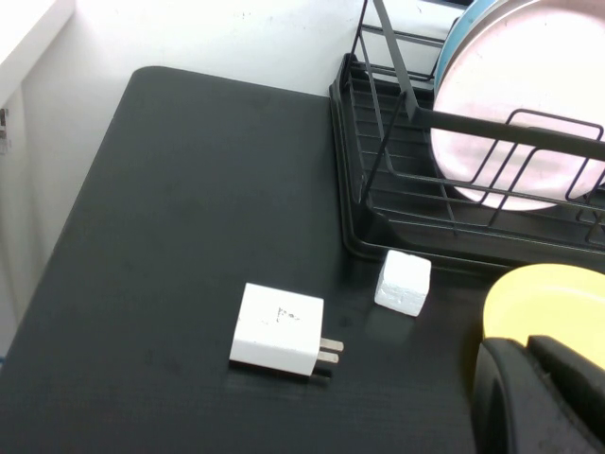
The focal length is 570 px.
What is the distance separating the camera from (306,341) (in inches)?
13.87

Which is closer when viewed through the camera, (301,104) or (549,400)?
(549,400)

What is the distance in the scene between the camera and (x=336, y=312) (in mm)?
419

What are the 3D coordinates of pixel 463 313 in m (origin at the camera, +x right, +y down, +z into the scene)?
(0.128, 0.061, 0.444)

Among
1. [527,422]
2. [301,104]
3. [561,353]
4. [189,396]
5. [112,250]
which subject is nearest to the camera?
[527,422]

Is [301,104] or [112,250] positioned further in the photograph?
[301,104]

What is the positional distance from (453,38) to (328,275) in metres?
0.248

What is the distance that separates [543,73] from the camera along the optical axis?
0.487 metres

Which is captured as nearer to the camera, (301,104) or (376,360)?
(376,360)

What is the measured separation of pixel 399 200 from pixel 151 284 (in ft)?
0.791

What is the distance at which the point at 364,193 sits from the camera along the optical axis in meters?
0.465

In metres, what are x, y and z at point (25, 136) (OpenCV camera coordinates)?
(-0.263, -0.095, 0.556)

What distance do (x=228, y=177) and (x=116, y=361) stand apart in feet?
0.725

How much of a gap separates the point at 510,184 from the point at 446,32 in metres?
0.252

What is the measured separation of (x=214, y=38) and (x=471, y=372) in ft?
1.526

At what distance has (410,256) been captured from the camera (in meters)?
0.443

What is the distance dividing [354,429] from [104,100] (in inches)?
20.64

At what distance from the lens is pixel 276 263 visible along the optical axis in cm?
44.6

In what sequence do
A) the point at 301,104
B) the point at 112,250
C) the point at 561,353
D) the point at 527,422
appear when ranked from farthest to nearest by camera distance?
the point at 301,104 > the point at 112,250 > the point at 561,353 > the point at 527,422

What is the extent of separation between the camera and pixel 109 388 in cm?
33.5

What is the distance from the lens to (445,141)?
518mm

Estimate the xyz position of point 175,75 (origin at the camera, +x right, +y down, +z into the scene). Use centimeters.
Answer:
(-14.1, -18.2, 65.2)

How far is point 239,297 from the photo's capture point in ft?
1.346
